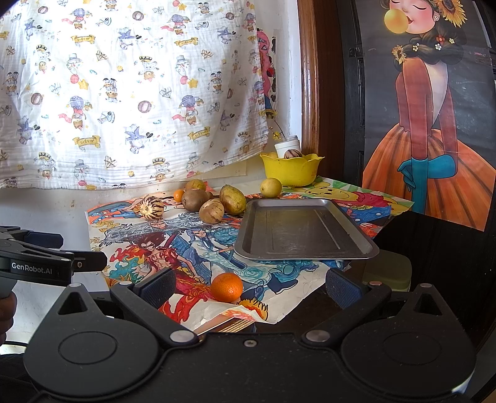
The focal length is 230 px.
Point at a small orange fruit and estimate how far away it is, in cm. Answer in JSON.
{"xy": [226, 289], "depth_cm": 22.1}
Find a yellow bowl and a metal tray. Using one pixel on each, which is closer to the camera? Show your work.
Yellow bowl: at (298, 171), depth: about 68.5 cm
Metal tray: at (278, 228), depth: about 40.9 cm
Comparison: 40.9 < 68.5
Answer: metal tray
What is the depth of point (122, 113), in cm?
46.4
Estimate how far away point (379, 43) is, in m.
0.66
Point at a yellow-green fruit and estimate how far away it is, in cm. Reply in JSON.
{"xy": [233, 200], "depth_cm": 46.5}
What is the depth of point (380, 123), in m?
0.79
